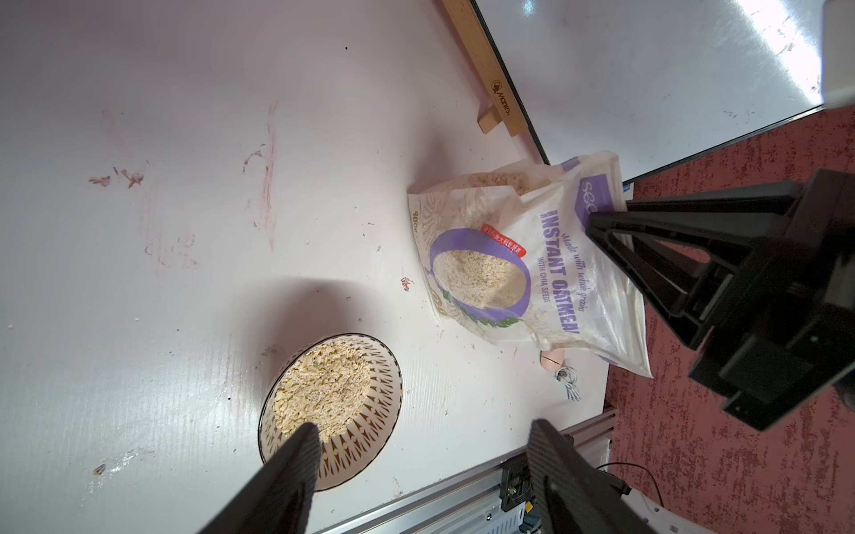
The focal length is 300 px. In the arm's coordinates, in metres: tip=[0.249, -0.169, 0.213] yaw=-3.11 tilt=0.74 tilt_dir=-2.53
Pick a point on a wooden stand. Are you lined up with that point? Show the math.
Wooden stand: pixel (486, 60)
Spot straight below the gripper: (281, 310)
Gap right in the image: about 0.191 m
Gap up in the image: about 0.225 m
Image right, in the arm's axes = (cos(yaw), sin(yaw)) = (cos(-3.11), sin(-3.11)) = (-1.000, -0.032)
Image up, in the arm's axes = (-sin(yaw), cos(yaw)) = (0.032, -1.000)
Move = gap right * image right + gap up * image up = 0.191 * (-1.000, -0.032) + 0.225 * (0.032, -1.000) = (-0.184, -0.231) m
New position = tip + move = (0.249, -0.169) + (-0.184, -0.231) = (0.065, -0.400) m
Distance to move = sqrt((-0.184)^2 + (-0.231)^2) = 0.295 m
Lined up (within 0.02 m)? 0.295 >= 0.02, so no
